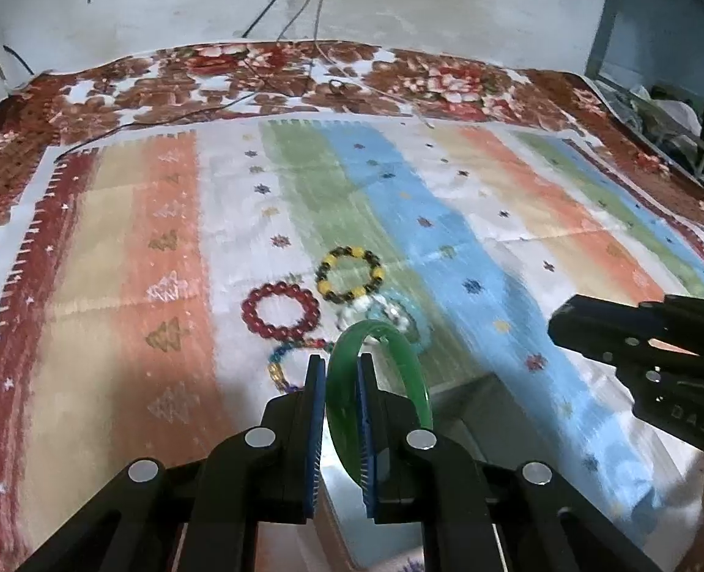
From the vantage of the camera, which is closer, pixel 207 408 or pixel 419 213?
pixel 207 408

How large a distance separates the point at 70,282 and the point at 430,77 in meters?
0.986

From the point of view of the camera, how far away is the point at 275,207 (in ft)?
1.533

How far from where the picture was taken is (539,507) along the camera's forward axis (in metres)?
0.052

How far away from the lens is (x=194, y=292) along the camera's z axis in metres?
0.349

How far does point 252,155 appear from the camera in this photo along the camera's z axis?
0.561 m

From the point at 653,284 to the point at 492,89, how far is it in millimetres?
755

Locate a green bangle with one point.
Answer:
(408, 355)

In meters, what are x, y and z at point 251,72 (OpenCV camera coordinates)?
(-0.252, -0.540, 0.818)

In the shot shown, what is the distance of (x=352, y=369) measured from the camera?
4.70 inches

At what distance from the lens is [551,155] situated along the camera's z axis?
2.615ft

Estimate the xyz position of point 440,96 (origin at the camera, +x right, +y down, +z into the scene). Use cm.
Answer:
(24.6, -51.4, 91.2)

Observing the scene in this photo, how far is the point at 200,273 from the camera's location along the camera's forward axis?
14.47 inches

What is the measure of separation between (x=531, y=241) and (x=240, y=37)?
938 mm

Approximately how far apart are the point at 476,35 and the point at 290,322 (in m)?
1.205

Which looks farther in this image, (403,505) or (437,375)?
(437,375)

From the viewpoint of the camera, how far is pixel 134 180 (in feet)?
1.554

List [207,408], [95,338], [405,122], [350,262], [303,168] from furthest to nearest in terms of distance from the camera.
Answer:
[405,122] > [303,168] > [350,262] > [95,338] > [207,408]

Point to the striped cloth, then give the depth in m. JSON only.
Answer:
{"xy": [137, 252], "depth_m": 0.375}
